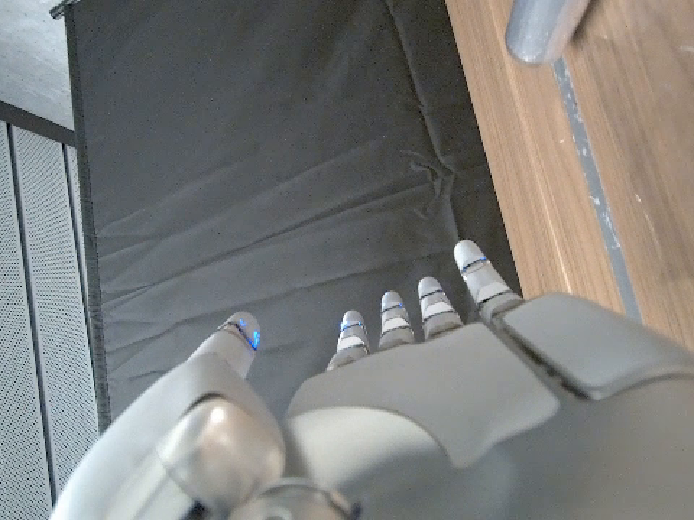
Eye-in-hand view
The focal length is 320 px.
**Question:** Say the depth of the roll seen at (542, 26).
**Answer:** Looks like 21.8cm.

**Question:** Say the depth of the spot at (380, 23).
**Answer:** Looks like 59.2cm.

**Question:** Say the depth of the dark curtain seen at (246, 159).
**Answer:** Looks like 63.6cm.

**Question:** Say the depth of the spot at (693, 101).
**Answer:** Looks like 16.1cm.

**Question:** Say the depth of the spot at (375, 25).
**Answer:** Looks like 59.5cm.

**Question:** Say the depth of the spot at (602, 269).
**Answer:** Looks like 26.9cm.

